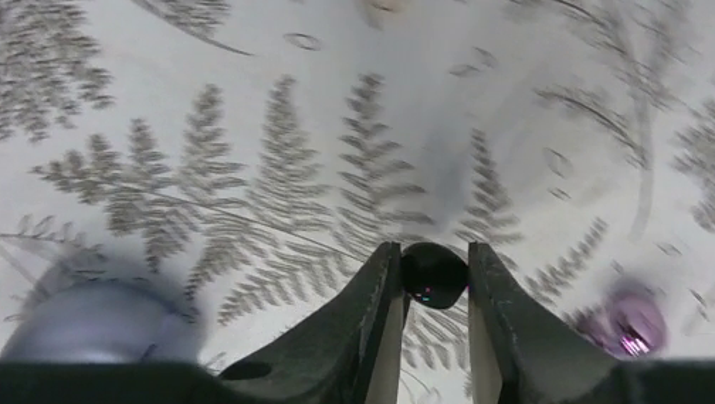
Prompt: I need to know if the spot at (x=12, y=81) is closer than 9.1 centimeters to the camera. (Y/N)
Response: N

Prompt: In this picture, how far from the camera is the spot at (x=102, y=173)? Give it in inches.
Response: 6.4 inches

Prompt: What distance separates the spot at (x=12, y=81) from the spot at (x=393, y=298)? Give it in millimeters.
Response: 106 millimeters

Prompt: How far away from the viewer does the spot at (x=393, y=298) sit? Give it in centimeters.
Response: 10.7 centimeters

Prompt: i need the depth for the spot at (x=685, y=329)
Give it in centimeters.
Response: 17.6 centimeters

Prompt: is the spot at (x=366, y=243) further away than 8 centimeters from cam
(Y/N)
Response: Y

